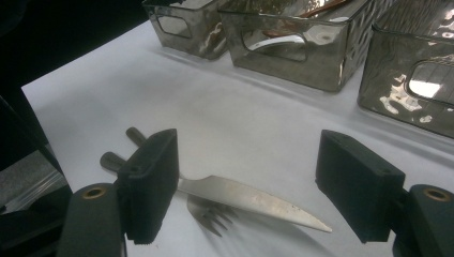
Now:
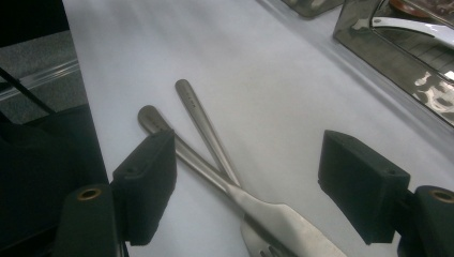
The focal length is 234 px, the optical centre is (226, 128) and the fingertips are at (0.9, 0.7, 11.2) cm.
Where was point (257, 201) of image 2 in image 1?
[193, 181]
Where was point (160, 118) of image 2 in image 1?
[118, 158]
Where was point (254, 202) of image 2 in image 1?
[190, 183]
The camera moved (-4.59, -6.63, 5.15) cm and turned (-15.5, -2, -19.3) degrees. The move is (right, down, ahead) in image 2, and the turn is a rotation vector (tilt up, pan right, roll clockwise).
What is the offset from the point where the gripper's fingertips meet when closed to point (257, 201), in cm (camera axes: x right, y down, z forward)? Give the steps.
In image 1: (193, 181)
Lens distortion: small
Without the rotation = (193, 181) rotated by (15.5, 2, 19.3) degrees = (197, 106)
Shift in y = 106 - 201 = -95 px
Pixels from centre = 106 - 128 = -22 px
Depth = (focal length · move down - pixels from centre · move ahead) / shift = (234 · (-6.63) - (-22) · 5.15) / (-95) = (-1551.42 - (-113.3)) / (-95) = -1438.12 / (-95) = 15.1 cm
Right of the camera = (x - centre x) · depth / focal length = (257 - 226) · 15.1 / 234 = 2.0 cm
Down from the camera = (y - centre y) · depth / focal length = (201 - 128) · 15.1 / 234 = 4.7 cm
Offset = (right, down, depth) - fingertips = (2.0, 4.7, 15.1) - (0.9, 0.7, 11.2) = (1.1, 4.0, 3.9) cm
Would the fingertips close on that exact spot? no
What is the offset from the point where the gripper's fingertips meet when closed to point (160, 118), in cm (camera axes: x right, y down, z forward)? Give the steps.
In image 1: (118, 158)
Lens distortion: small
Without the rotation = (118, 158) rotated by (15.5, 2, 19.3) degrees = (132, 59)
Shift in y = 59 - 118 = -59 px
Pixels from centre = 59 - 128 = -69 px
Depth = (focal length · move down - pixels from centre · move ahead) / shift = (234 · (-6.63) - (-69) · 5.15) / (-59) = (-1551.42 - (-355.35)) / (-59) = -1196.07 / (-59) = 20.3 cm
Right of the camera = (x - centre x) · depth / focal length = (160 - 226) · 20.3 / 234 = -5.7 cm
Down from the camera = (y - centre y) · depth / focal length = (118 - 128) · 20.3 / 234 = -0.9 cm
Offset = (right, down, depth) - fingertips = (-5.7, -0.9, 20.3) - (0.9, 0.7, 11.2) = (-6.6, -1.6, 9.1) cm
Would the fingertips close on that exact spot? no
